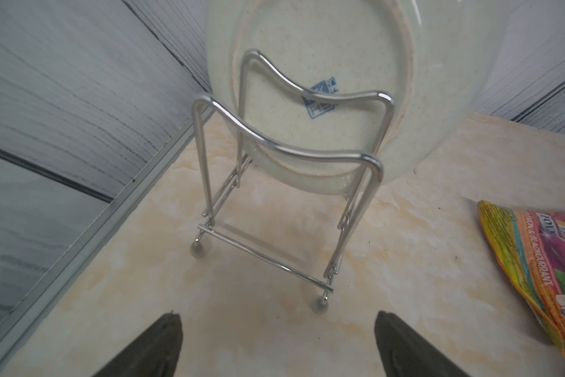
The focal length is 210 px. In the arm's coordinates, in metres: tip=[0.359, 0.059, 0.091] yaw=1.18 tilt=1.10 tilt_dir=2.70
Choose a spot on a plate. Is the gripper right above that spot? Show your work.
Plate: pixel (306, 65)
Spot straight below the gripper: (262, 336)
Gap right in the picture ≈ 0.014 m
Gap up in the picture ≈ 0.105 m
Picture right, in the arm's axes = (cos(yaw), sin(yaw)) = (cos(1.18), sin(1.18)) = (0.381, 0.925)
Picture up, in the arm's axes = (-sin(yaw), cos(yaw)) = (-0.925, 0.381)
Move = gap right · picture right + gap up · picture up = 0.014 · (0.381, 0.925) + 0.105 · (-0.925, 0.381) = (-0.092, 0.053) m
Target = tip + move = (0.359, 0.059) + (-0.092, 0.053) = (0.267, 0.112) m
Length of the move = √((-0.092)² + 0.053²) = 0.106 m
Lined up (within 0.02 m)? 0.106 ≥ 0.02, so no
